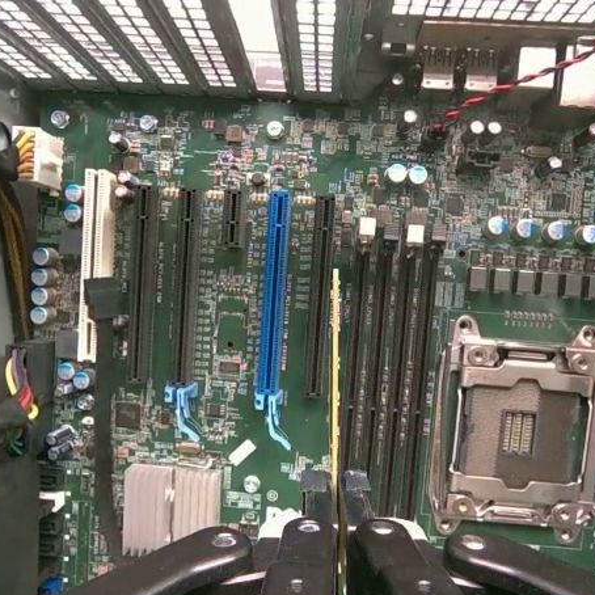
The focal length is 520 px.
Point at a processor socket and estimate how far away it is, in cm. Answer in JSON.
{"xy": [518, 420], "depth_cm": 23.6}
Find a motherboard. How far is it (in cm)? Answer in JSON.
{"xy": [503, 248], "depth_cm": 23.4}
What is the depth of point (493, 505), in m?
0.24
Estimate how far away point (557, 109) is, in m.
0.21
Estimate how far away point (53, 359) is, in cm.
24.3
